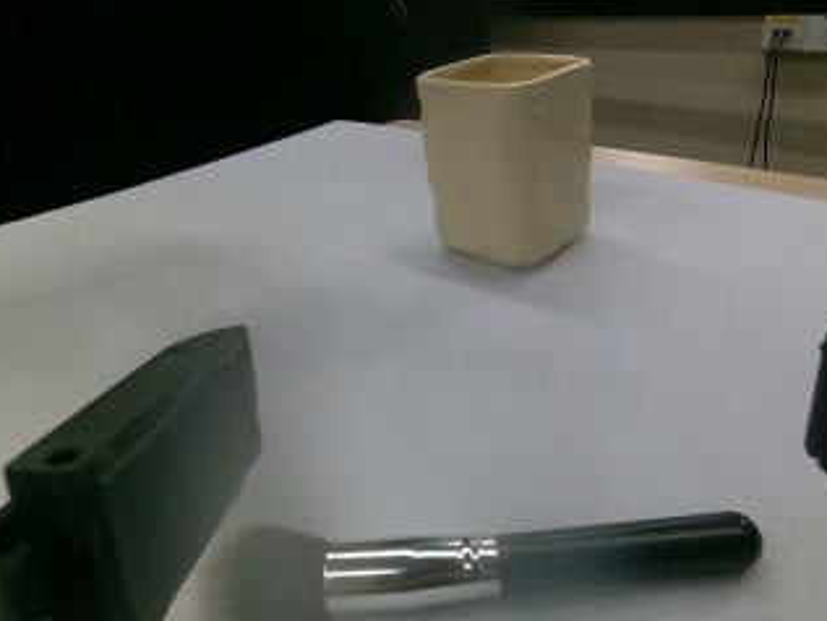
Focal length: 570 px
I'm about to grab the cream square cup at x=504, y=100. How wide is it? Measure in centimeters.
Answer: around 10 cm
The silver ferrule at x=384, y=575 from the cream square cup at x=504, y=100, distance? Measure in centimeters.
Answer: around 22 cm
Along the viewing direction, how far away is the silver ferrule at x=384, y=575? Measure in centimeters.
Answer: around 17 cm
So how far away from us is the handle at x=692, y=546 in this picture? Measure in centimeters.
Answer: around 17 cm
